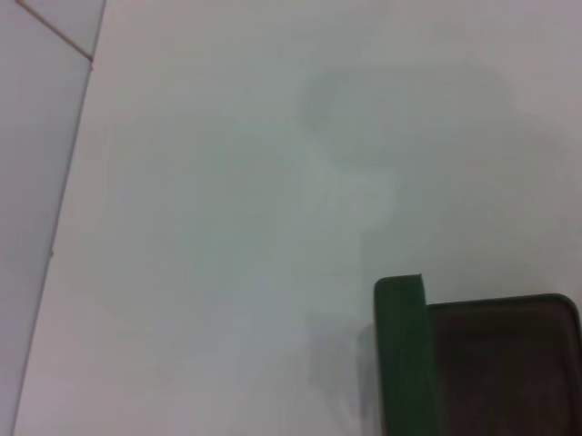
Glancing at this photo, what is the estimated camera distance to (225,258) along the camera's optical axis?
0.31m

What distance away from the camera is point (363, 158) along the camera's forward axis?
11.72 inches

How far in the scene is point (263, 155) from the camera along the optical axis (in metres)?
0.32

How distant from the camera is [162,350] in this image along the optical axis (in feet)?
1.01

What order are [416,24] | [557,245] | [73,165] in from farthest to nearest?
[73,165], [416,24], [557,245]

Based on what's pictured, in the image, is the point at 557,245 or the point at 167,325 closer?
the point at 557,245

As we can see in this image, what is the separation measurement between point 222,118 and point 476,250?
171mm

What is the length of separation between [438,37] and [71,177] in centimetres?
24.9

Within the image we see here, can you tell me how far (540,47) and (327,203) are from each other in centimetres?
13.1

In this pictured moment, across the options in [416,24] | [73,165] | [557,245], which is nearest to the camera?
[557,245]

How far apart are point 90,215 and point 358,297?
18.8 centimetres

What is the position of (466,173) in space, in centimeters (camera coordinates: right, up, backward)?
(8.9, 2.3, -27.3)

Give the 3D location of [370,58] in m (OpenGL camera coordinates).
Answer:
(0.048, 0.092, -0.315)

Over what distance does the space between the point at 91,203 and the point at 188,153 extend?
7.5 centimetres

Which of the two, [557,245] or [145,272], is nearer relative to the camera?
[557,245]

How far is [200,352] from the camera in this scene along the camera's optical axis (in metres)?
0.30

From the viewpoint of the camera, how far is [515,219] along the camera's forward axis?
0.26 meters

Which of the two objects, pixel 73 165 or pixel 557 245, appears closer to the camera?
pixel 557 245

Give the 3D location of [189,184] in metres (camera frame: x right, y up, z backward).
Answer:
(-0.058, 0.022, -0.337)

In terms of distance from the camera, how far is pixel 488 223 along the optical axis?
10.27 inches

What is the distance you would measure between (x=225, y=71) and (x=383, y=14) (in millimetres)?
103

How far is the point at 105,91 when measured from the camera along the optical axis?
0.39 metres

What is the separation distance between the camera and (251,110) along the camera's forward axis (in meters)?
0.34
